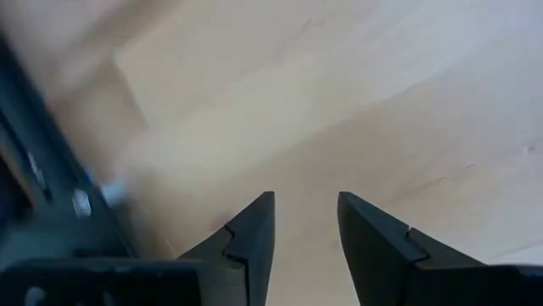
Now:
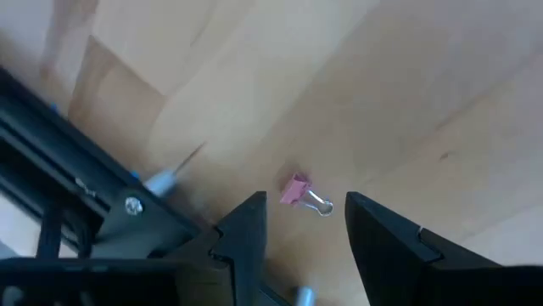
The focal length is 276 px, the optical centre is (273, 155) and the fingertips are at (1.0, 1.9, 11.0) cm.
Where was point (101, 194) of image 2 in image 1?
[52, 183]
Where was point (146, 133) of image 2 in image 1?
[117, 149]
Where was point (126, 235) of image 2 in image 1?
[55, 227]
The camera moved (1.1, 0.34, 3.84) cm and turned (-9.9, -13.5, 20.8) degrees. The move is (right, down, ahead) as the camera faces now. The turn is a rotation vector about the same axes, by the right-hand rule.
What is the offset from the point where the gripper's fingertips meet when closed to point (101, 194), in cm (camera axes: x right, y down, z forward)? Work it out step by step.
Same point in image 1: (52, 183)
Lens distortion: small
With the camera's turn undone = (52, 183) rotated by (9.9, 13.5, -20.8) degrees = (157, 190)
Shift in x = 157 - 101 = 56 px
Pixels from centre = 157 - 273 = -116 px
Depth = (focal length * move right - pixels from centre * move ahead) / shift = (276 * 1.1 - (-116) * 3.84) / 56 = (303.6 - (-445.44)) / 56 = 749.04 / 56 = 13.4 cm
Right of the camera = (x - centre x) * depth / focal length = (101 - 273) * 13.4 / 276 = -8.4 cm
Down from the camera = (y - centre y) * depth / focal length = (194 - 155) * 13.4 / 276 = 1.9 cm
Offset = (right, down, depth) - fingertips = (-8.4, 1.9, 13.4) - (1.0, 1.9, 11.0) = (-9.4, 0.0, 2.4) cm
Would closing now pinch that exact spot? no
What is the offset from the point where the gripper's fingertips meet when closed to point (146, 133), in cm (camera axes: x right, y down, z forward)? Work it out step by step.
Same point in image 1: (117, 149)
Lens distortion: small
With the camera's turn undone = (117, 149) rotated by (9.9, 13.5, -20.8) degrees = (192, 144)
Shift in x = 192 - 146 = 46 px
Pixels from centre = 192 - 273 = -81 px
Depth = (focal length * move right - pixels from centre * move ahead) / shift = (276 * 1.1 - (-81) * 3.84) / 46 = (303.6 - (-311.04)) / 46 = 614.64 / 46 = 13.4 cm
Right of the camera = (x - centre x) * depth / focal length = (146 - 273) * 13.4 / 276 = -6.2 cm
Down from the camera = (y - centre y) * depth / focal length = (133 - 155) * 13.4 / 276 = -1.1 cm
Offset = (right, down, depth) - fingertips = (-6.2, -1.1, 13.4) - (1.0, 1.9, 11.0) = (-7.2, -3.0, 2.4) cm
Would closing now pinch that exact spot? no
